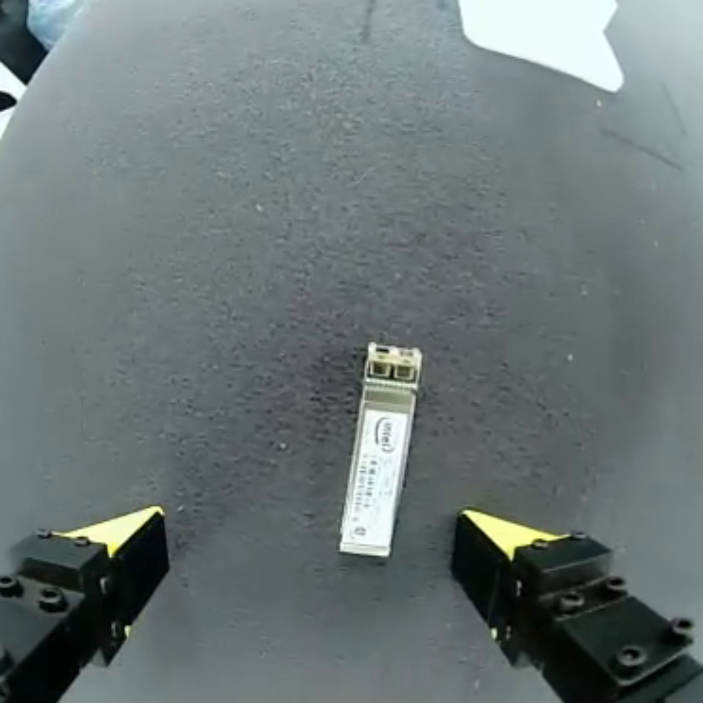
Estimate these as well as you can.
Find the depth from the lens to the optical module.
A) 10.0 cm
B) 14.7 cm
A)
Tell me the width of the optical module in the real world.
1.4 cm.
